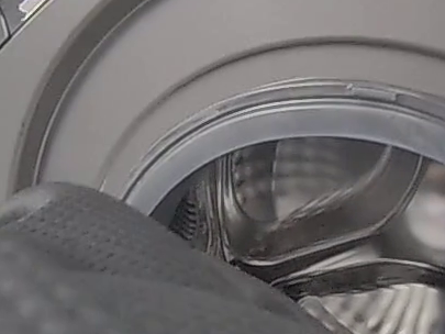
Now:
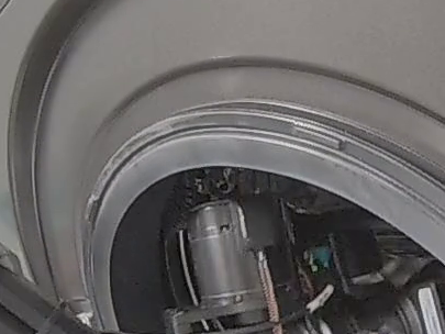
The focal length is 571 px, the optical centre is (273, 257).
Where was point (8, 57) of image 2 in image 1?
[31, 66]
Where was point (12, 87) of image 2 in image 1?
[24, 102]
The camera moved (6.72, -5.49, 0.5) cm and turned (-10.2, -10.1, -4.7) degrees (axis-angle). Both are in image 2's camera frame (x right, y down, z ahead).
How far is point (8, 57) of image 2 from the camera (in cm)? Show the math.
In image 1: (31, 66)
Lens distortion: too large to triangulate
Depth: about 27.9 cm
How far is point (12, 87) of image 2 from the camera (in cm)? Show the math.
In image 1: (24, 102)
Lens distortion: too large to triangulate
Depth: about 29.1 cm
